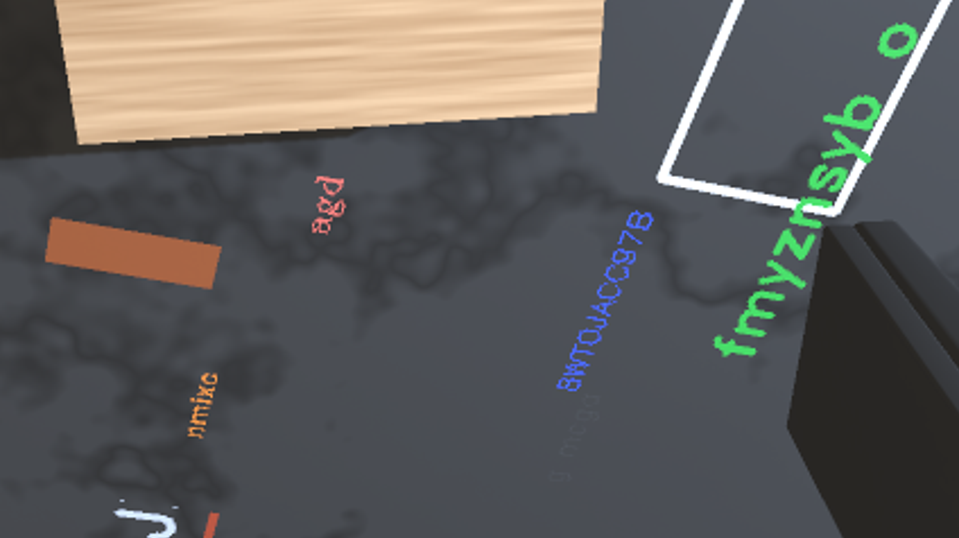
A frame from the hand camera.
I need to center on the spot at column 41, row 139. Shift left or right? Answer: Left
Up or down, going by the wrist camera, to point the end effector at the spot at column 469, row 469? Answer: Down
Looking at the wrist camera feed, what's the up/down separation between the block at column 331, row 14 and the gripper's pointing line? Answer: 0.5 centimeters up
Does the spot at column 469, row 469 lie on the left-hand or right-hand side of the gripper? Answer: Right
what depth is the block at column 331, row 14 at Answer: Approx. 15.9 centimeters
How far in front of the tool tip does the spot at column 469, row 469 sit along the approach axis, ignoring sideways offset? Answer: Approx. 9.5 centimeters
